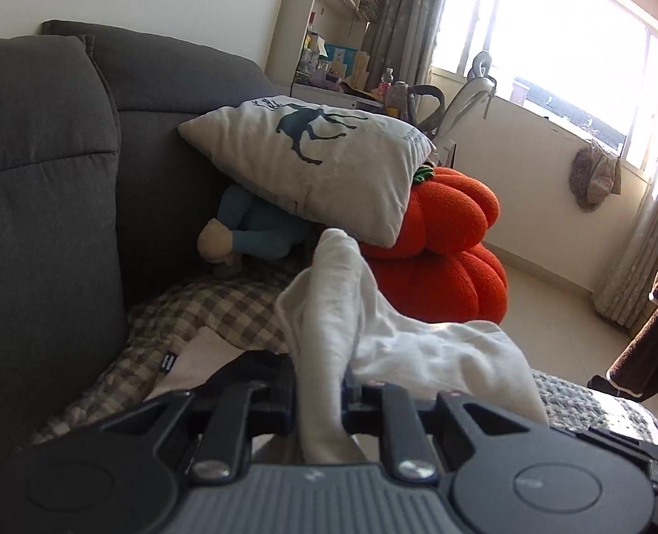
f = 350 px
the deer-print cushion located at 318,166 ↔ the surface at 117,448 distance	488 mm
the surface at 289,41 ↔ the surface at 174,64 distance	799 mm
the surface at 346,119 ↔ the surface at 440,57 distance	1872 mm
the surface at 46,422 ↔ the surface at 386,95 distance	1501 mm
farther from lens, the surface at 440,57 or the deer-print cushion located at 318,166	the surface at 440,57
